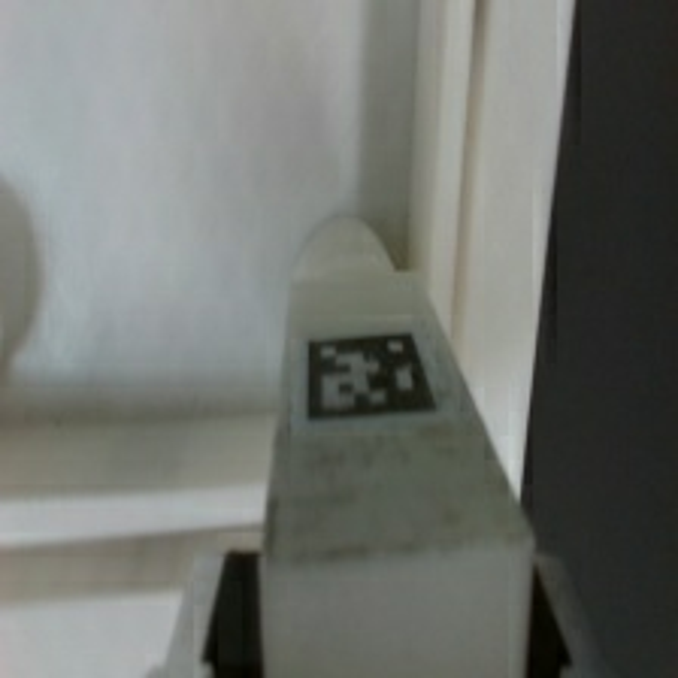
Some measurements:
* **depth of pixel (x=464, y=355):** 12.7 centimetres
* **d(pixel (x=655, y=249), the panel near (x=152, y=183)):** 15.8 centimetres
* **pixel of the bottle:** not in this picture
